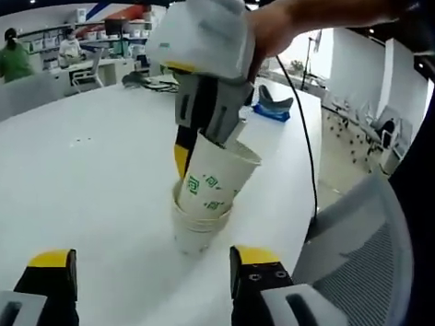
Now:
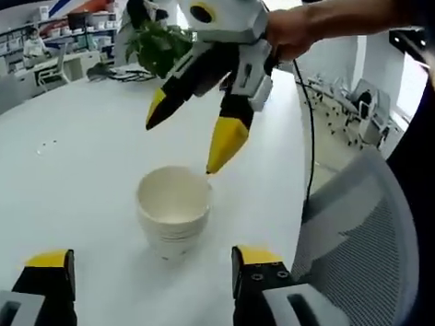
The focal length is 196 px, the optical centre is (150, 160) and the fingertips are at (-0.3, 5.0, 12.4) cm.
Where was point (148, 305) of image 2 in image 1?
[154, 299]
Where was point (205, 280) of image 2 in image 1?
[209, 282]
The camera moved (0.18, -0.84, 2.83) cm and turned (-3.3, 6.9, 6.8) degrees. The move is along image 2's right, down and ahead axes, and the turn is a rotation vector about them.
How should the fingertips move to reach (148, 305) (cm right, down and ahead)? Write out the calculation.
Match in image 1: (154, 299)
Lens distortion: too large to triangulate
Depth by eye ≈ 18.8 cm
Right of the camera ≈ -0.2 cm
Down from the camera ≈ 17.4 cm
Offset = (right, down, depth) - fingertips = (-0.2, 17.4, 18.8) - (-0.3, 5.0, 12.4) = (0.1, 12.4, 6.4) cm
Between the fingers? no
